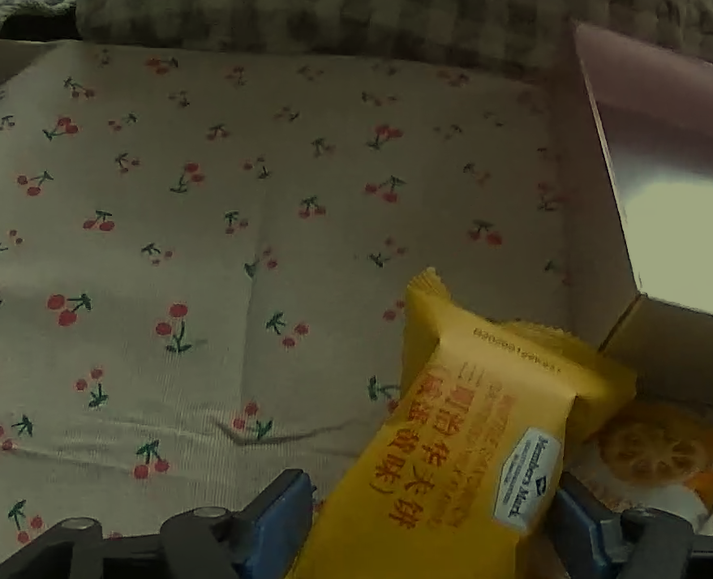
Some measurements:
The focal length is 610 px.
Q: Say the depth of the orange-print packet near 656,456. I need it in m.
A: 0.156 meters
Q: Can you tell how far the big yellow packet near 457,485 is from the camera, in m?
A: 0.122 meters
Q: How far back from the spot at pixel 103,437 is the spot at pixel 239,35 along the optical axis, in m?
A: 0.132 meters
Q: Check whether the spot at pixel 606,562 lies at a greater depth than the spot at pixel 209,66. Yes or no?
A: No
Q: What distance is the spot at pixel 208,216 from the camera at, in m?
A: 0.228 meters
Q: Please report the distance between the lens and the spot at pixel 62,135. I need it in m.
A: 0.252 meters
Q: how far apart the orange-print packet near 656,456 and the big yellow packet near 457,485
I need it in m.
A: 0.075 meters
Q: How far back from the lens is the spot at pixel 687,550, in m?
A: 0.076 meters
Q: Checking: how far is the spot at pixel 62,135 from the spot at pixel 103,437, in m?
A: 0.157 meters
